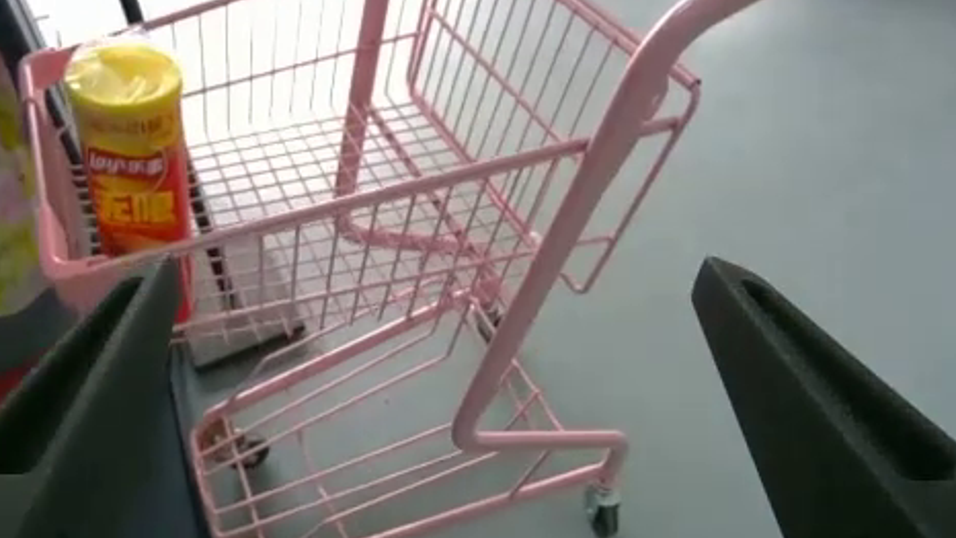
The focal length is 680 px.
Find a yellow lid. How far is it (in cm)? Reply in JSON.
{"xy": [122, 77], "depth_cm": 39.8}
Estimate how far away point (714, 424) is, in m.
1.16
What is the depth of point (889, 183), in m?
1.55
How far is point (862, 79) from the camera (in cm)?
181.3
